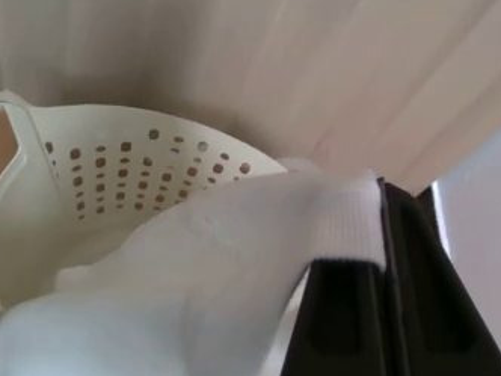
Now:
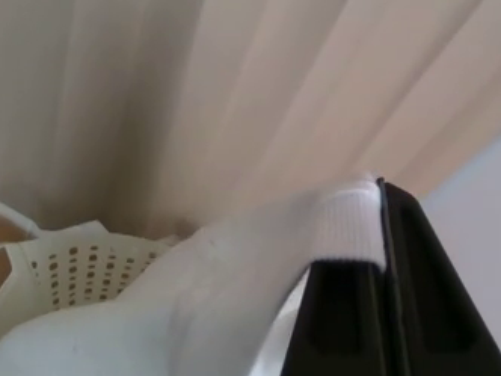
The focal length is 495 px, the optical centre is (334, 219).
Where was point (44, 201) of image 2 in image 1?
[64, 81]
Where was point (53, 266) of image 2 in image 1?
[75, 155]
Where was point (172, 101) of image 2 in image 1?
out of view
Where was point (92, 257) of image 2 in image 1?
[125, 146]
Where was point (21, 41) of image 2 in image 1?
out of view
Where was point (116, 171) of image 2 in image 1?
[155, 39]
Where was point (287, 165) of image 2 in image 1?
[379, 35]
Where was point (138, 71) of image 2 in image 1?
out of view
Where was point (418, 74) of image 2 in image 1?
out of view
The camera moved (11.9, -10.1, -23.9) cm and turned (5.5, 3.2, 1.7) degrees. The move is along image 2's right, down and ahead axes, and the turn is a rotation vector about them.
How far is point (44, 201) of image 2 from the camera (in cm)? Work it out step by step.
In image 1: (64, 81)
Lens distortion: small
Corrected for the turn = (64, 81) rotated by (-5.5, -3.2, -1.7) degrees = (30, 136)
Disparity in y = 136 − 201 = -65 px
Pixels from centre = 136 − 219 = -83 px
Depth = (focal length × move down − pixels from centre × move ahead) ÷ disparity = (495 × (-10.1) − (-83) × (-23.9)) ÷ (-65) = (-4999.5 − 1983.7) ÷ (-65) = -6983.2 ÷ (-65) = 107.4 cm
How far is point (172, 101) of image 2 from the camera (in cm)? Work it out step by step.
In image 1: out of view, so can't triangulate
Estimated depth ≈ 84.3 cm
